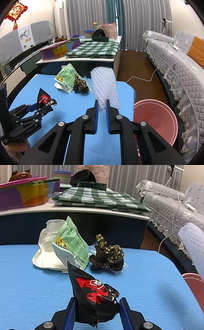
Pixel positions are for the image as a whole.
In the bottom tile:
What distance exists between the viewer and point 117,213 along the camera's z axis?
0.308 m

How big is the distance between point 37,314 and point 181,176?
2.657 meters

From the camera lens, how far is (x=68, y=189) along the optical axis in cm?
46.7

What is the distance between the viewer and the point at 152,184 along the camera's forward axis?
1475mm

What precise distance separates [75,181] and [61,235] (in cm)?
54.2

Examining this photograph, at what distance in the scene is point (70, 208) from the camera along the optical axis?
0.303 metres

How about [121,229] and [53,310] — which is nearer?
[53,310]

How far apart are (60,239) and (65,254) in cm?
3.1

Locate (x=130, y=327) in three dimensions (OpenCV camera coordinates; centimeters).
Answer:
(1.9, 5.0, 7.0)

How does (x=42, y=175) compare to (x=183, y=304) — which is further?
(x=42, y=175)

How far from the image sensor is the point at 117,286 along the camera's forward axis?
0.782ft

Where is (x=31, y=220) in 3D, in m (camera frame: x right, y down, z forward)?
(-0.178, -0.076, 0.294)

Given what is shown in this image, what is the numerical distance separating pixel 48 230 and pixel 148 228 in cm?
138.1

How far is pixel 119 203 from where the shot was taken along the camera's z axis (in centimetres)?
31.9

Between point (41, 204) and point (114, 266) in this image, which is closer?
point (114, 266)

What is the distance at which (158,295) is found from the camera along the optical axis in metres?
0.229

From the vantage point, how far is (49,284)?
0.718ft

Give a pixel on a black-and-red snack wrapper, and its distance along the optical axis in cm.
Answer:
(96, 299), 9.6 cm
